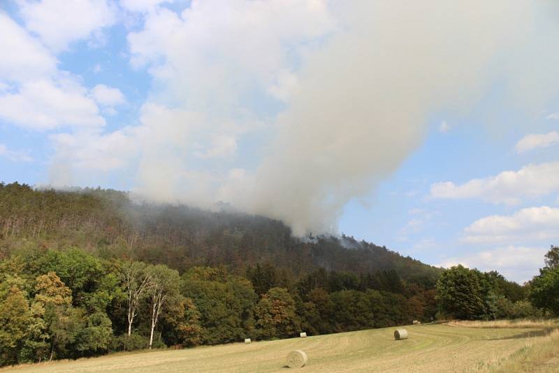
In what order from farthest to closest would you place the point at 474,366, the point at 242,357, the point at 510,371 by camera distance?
1. the point at 242,357
2. the point at 474,366
3. the point at 510,371

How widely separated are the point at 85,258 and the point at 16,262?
410 inches

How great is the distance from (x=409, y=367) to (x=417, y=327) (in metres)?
55.8

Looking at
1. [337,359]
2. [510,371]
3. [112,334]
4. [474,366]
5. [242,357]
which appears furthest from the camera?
[112,334]

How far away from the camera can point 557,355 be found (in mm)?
21328

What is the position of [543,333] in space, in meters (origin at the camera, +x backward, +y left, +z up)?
(-39.84, -28.18, -15.67)

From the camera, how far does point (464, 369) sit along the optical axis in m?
22.1

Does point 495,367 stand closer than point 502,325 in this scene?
Yes

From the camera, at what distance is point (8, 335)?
4862cm

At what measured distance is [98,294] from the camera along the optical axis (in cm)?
6294

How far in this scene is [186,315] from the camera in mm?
77750

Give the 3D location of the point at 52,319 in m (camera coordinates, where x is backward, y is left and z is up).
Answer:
(-54.88, 33.38, -19.53)

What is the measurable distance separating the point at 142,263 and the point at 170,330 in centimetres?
1522

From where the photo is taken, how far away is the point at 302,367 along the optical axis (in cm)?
3262

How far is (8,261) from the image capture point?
61.2m

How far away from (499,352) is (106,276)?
6089cm

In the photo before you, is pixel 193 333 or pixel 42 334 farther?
pixel 193 333

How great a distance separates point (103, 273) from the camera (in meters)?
66.8

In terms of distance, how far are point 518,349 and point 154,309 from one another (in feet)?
210

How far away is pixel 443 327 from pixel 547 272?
21511 millimetres

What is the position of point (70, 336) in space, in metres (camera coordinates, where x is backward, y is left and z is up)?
(-55.06, 30.71, -22.07)

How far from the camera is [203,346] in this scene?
253ft
